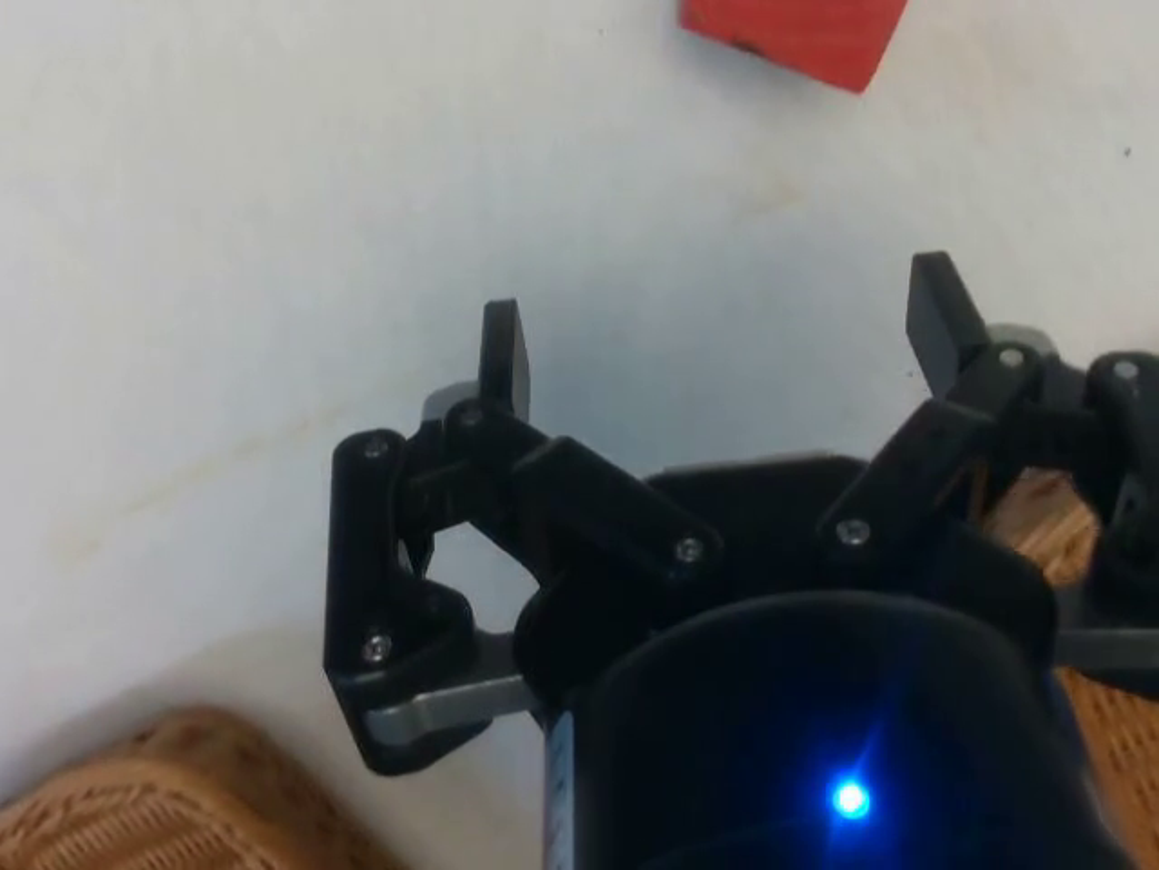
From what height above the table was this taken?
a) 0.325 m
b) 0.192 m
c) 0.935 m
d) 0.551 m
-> a)
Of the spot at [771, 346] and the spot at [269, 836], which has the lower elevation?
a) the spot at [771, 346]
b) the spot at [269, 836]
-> a)
